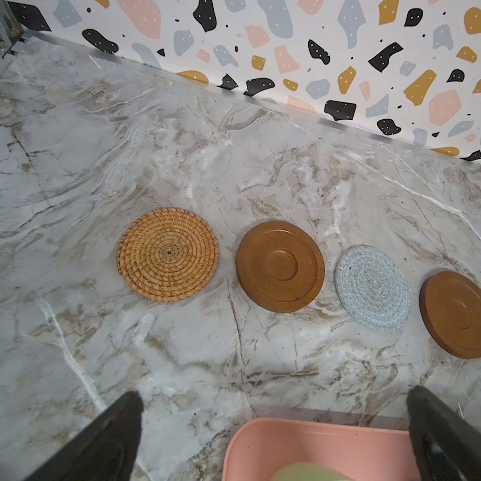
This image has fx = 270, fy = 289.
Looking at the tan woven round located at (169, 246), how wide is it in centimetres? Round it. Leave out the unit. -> 10
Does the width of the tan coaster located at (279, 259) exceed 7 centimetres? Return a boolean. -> true
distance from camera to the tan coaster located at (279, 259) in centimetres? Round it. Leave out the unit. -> 33
